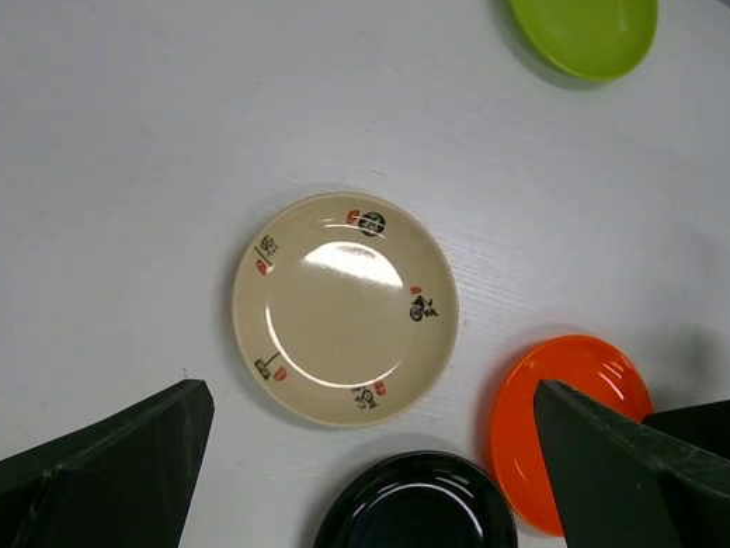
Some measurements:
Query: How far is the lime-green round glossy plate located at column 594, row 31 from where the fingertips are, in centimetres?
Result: 43.4
